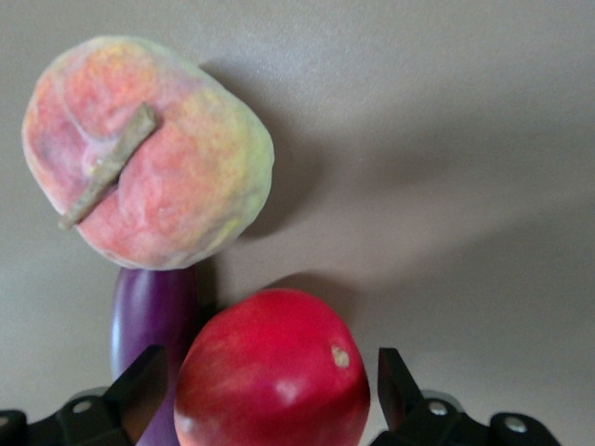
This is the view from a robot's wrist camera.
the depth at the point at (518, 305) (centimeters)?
16.0cm

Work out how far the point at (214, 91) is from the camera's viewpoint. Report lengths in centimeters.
11.3cm

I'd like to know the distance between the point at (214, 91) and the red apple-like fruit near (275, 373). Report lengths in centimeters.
9.4cm

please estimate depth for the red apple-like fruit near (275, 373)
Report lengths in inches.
4.7in

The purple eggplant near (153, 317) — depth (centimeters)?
15.5cm

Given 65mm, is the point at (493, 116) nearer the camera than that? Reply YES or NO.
NO

